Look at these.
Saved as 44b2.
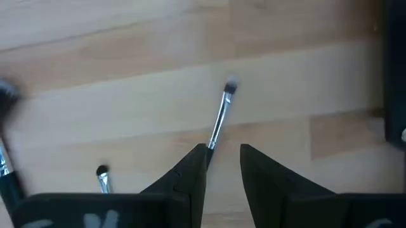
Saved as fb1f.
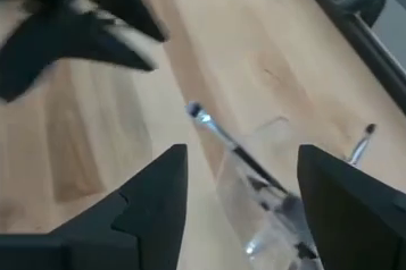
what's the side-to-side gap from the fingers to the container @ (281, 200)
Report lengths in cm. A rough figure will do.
3 right
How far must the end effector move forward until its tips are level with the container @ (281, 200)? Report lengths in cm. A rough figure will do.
9
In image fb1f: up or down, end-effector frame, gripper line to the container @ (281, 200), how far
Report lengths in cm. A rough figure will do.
9 down
